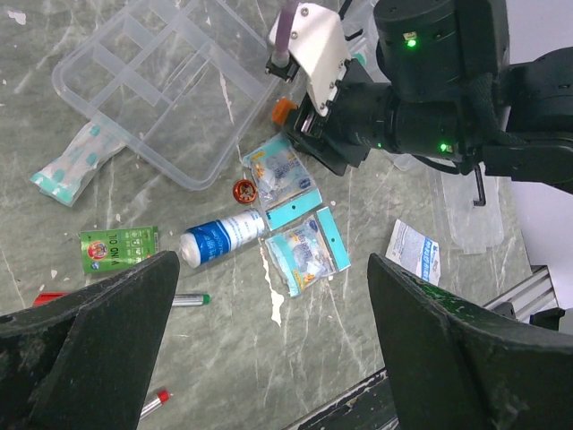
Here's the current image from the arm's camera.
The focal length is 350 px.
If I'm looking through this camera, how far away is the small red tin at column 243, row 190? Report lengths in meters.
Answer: 0.380 m.
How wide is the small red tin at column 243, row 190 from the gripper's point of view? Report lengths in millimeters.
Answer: 27 mm.
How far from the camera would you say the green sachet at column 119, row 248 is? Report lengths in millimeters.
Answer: 290 mm.
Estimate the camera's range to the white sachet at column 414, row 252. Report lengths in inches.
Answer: 19.6 in.
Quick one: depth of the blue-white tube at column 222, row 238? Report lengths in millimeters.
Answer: 330 mm.
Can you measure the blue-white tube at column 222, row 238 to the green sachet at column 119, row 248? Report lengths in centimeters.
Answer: 8.9 cm.
